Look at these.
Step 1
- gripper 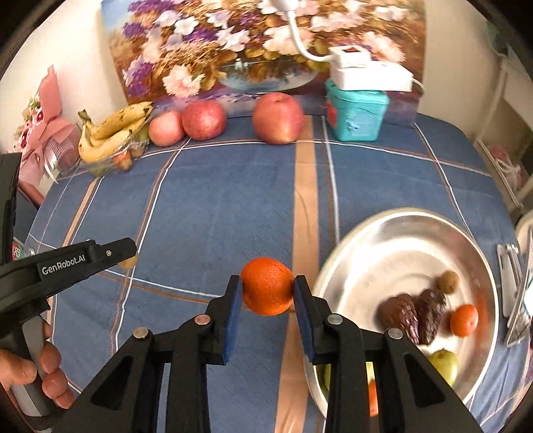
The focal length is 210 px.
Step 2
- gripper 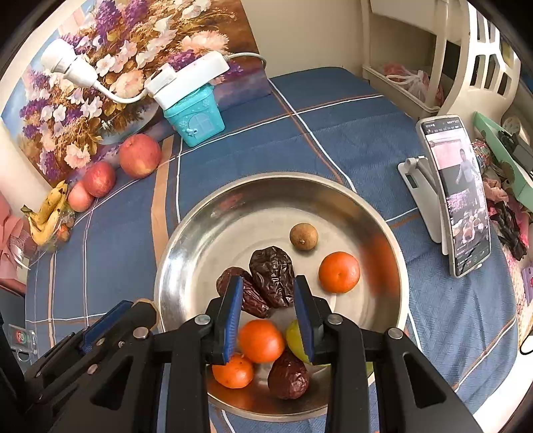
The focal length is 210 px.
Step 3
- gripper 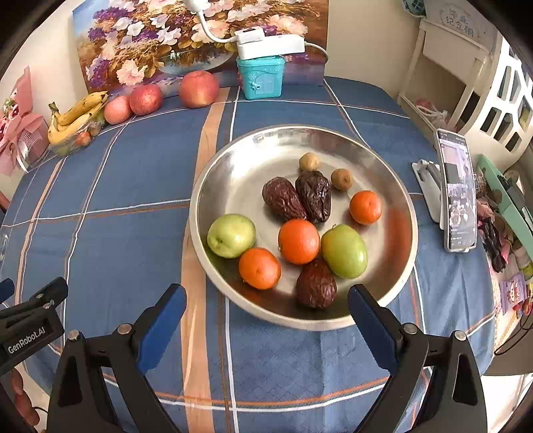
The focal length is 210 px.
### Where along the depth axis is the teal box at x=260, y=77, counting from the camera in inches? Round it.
11

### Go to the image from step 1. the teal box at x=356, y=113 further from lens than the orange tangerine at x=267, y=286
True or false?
True.

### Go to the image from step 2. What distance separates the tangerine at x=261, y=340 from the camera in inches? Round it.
5

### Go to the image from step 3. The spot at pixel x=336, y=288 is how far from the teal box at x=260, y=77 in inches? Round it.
14

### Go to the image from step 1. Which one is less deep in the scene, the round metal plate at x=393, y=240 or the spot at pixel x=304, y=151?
round metal plate at x=393, y=240

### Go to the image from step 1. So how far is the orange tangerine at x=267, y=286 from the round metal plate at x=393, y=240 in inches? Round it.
6

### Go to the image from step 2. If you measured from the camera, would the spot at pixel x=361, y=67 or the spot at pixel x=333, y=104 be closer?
spot at pixel x=333, y=104

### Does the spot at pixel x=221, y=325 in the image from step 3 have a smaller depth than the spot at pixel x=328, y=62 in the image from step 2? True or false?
True.

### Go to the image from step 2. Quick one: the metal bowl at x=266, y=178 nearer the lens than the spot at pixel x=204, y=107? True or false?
True.

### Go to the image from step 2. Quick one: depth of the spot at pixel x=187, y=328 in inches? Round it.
3

